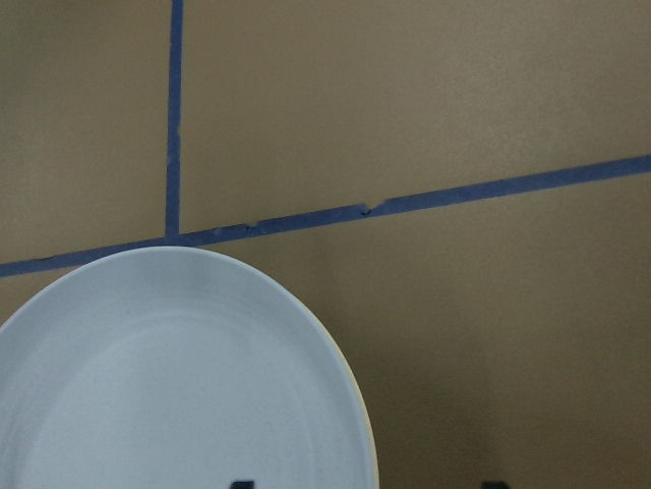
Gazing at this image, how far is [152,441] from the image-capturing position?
0.24 metres

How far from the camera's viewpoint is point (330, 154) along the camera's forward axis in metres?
0.30

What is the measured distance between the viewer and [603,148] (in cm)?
26.0

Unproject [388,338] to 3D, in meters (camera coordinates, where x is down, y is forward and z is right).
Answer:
(0.051, 0.252, 0.033)

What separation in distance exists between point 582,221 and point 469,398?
0.365ft

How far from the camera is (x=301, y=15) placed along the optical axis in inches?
13.36

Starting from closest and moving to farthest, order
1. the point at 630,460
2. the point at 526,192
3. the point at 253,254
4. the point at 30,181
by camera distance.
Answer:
the point at 630,460
the point at 526,192
the point at 253,254
the point at 30,181

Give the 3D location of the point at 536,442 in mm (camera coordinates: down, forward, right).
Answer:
(95, 223, 99)

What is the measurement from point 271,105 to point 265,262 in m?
0.11

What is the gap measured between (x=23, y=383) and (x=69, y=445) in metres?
0.04

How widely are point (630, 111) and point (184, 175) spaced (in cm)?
27.3

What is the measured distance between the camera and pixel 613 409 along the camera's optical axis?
220mm

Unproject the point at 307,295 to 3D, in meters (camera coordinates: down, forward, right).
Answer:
(0.030, 0.269, -0.011)

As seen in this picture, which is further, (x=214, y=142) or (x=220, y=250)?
(x=214, y=142)

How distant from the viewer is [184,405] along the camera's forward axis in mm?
248

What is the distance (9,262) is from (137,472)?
181mm

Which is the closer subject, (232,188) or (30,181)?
(232,188)

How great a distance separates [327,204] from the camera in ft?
0.94

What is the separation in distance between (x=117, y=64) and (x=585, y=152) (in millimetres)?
337

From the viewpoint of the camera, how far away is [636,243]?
0.791 ft

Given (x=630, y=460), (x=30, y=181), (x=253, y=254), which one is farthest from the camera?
(x=30, y=181)

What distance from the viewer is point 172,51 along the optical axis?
35.7 centimetres

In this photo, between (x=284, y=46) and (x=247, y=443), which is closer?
(x=247, y=443)
